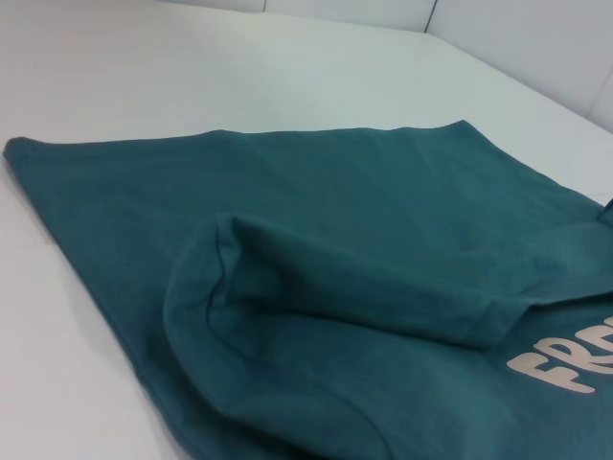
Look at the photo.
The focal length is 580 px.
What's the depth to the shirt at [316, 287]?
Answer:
33.0 centimetres
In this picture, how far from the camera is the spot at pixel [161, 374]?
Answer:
28.3 centimetres
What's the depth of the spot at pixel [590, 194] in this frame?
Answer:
65.2 centimetres
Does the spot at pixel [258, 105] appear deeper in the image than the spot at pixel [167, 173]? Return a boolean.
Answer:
true
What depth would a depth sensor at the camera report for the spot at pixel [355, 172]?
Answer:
53.1 centimetres
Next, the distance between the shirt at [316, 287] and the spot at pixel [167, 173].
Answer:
17.4 centimetres
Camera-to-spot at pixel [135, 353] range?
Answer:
29.0 centimetres
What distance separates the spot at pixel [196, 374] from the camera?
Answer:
28.1 centimetres
